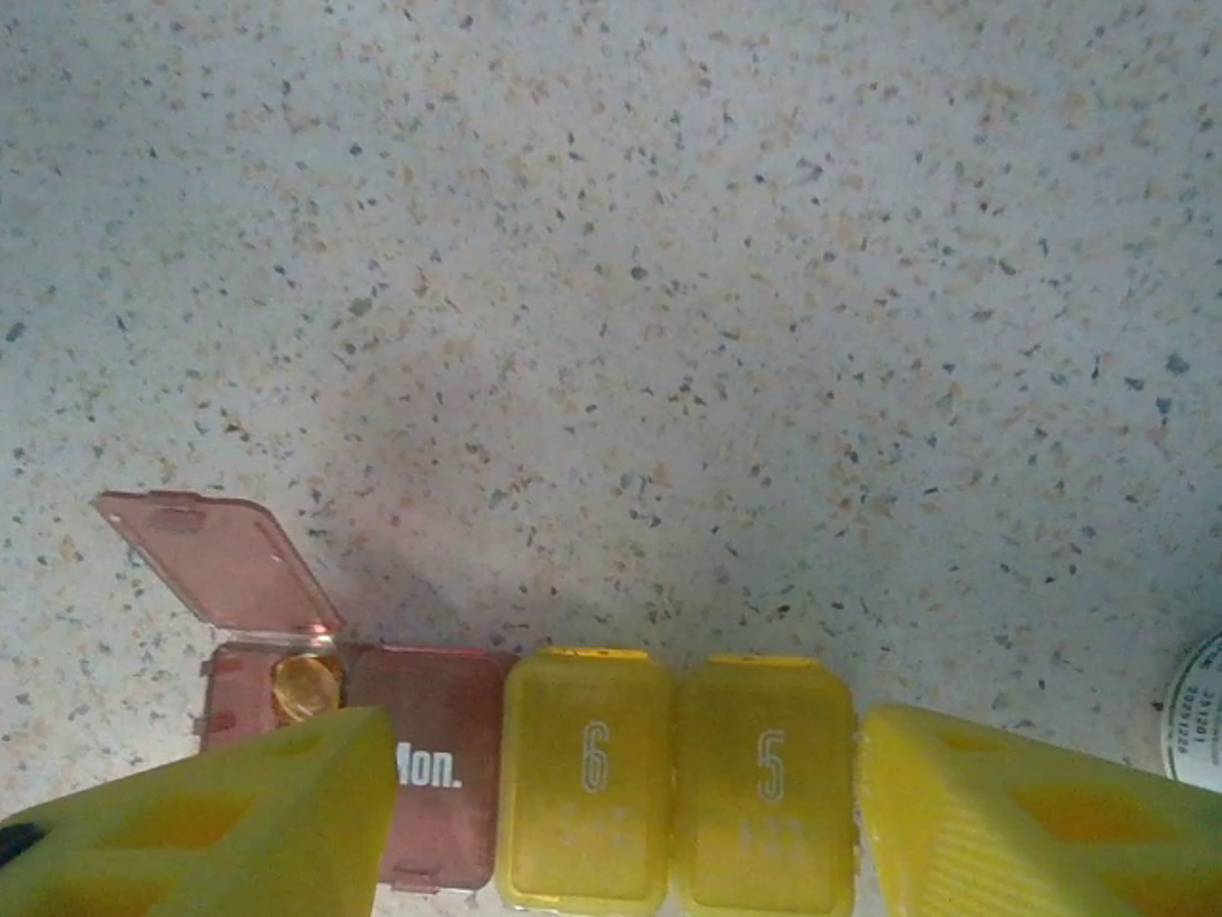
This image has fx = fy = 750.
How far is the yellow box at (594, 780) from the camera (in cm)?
12.7
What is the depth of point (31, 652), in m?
0.16
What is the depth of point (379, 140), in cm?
17.4
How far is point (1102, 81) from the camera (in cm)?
15.9
